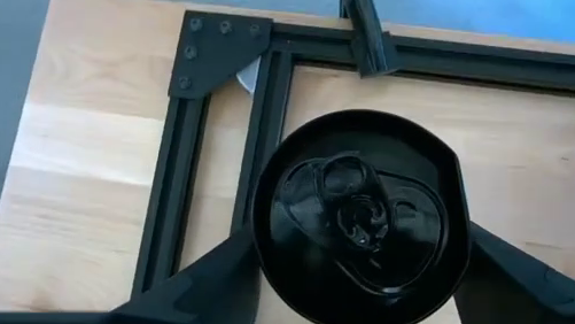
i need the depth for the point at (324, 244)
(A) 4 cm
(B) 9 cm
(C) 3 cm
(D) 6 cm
B
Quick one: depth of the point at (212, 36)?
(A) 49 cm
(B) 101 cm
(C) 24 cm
C
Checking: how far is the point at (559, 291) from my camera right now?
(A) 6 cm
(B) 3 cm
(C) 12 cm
A
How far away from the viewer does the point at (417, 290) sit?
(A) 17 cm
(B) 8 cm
B
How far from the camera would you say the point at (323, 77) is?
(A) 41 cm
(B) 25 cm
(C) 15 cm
B
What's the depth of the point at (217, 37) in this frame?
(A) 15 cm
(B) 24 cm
B
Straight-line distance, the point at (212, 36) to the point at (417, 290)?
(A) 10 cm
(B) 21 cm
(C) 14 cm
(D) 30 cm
B
